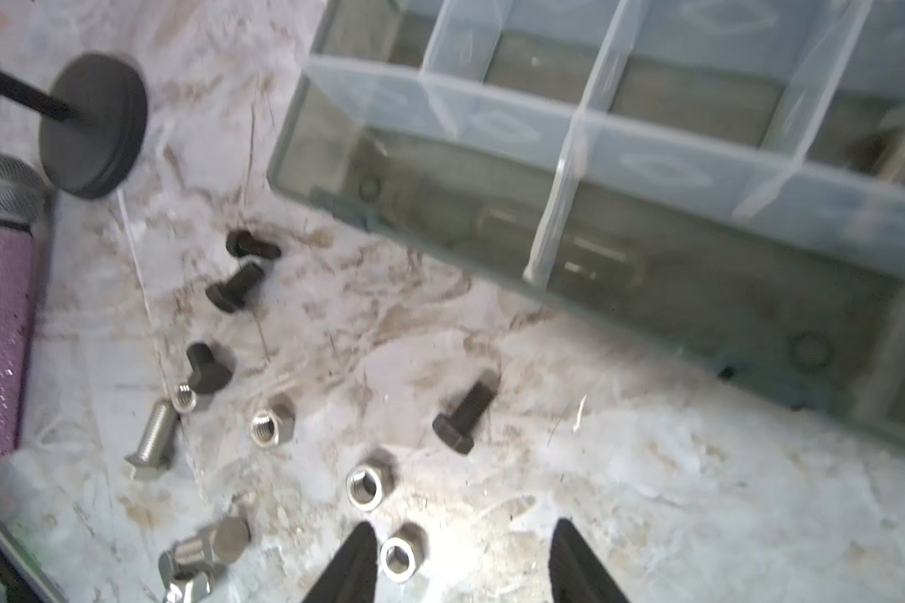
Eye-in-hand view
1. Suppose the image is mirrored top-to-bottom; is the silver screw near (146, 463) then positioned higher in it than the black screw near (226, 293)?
yes
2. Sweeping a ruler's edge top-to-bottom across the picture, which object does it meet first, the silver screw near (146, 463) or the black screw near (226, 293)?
the black screw
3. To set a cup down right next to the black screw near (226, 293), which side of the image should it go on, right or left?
left
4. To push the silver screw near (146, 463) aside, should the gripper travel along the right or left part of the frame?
left
